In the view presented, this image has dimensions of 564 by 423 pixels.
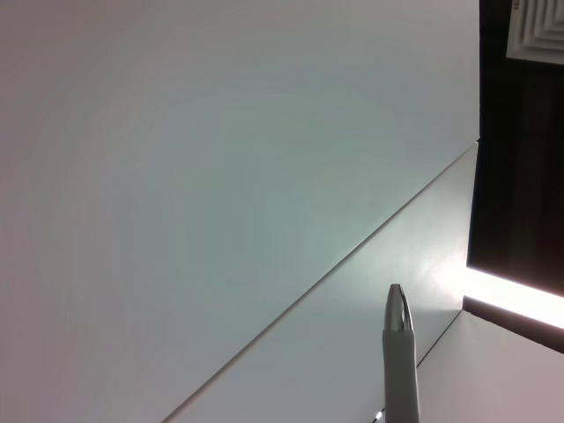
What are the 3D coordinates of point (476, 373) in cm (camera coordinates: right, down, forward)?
(37.6, 30.0, 101.8)

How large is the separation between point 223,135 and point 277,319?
0.803ft

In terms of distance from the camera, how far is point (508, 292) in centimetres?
317.4

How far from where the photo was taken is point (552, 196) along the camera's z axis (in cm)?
299.1

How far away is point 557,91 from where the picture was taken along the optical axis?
270.0 cm

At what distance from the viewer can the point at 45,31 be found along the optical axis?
0.35 m

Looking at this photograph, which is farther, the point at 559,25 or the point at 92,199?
the point at 559,25

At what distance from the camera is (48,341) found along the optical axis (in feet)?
1.34

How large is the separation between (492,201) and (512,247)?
325mm

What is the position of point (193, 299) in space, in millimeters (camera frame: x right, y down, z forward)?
(-78, 81, 510)

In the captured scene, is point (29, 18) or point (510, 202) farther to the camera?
point (510, 202)

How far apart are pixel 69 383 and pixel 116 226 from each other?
0.433ft

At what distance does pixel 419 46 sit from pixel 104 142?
1.537 ft

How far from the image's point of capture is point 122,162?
1.365 feet

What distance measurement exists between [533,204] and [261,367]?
290.7 cm

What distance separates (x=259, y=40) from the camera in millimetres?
487

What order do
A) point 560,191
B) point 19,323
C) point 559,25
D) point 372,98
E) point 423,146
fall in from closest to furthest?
point 19,323, point 372,98, point 423,146, point 559,25, point 560,191

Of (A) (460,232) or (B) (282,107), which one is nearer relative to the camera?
(B) (282,107)

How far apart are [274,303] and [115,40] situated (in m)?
0.34

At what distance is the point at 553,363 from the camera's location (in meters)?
1.00

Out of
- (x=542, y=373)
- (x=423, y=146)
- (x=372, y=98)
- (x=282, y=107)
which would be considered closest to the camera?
(x=282, y=107)

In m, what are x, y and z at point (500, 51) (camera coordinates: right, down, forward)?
(1.166, -0.841, 2.809)

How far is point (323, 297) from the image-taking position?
2.267 feet
